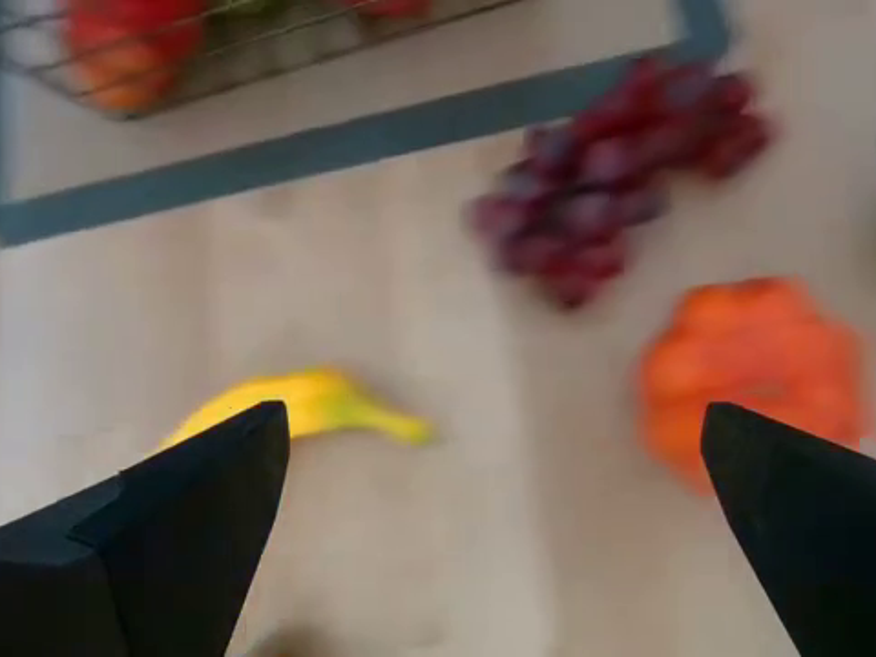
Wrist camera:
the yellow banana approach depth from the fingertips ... 12.5 cm
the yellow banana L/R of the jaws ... left
